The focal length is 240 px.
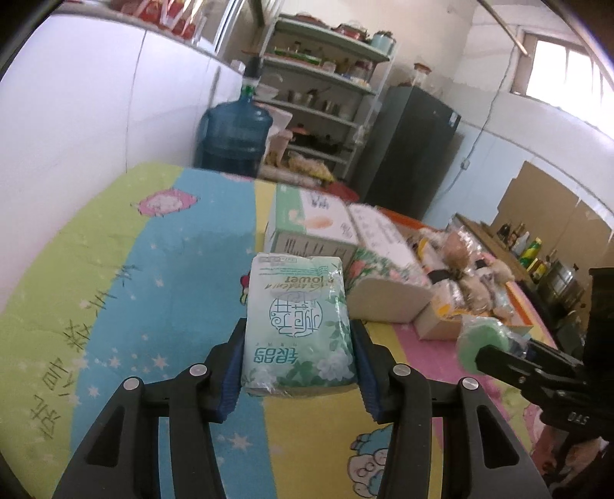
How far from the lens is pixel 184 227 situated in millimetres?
239

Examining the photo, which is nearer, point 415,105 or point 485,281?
point 485,281

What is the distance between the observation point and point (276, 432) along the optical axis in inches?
4.60

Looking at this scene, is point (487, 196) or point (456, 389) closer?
point (456, 389)

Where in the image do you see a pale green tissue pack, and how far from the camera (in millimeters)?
(296, 299), 111 millimeters

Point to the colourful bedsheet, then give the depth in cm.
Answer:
(154,269), 18.1 cm

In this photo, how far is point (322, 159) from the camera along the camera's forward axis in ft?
6.427

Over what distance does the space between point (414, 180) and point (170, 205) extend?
211.0cm

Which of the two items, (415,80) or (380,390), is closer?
(380,390)

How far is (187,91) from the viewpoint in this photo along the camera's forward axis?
46.7cm

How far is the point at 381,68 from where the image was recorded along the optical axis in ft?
4.934

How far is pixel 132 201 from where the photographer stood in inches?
9.65

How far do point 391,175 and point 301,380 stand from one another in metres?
2.051

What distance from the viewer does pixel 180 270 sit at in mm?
191

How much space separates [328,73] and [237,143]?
128.4 cm

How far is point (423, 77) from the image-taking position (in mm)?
1482

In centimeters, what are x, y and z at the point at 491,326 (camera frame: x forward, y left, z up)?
(11.4, -12.4, -4.2)

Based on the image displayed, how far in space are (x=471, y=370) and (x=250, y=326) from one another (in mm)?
153

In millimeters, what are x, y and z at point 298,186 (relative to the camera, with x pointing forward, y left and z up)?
(971, 19, 324)

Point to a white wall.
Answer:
(96, 115)
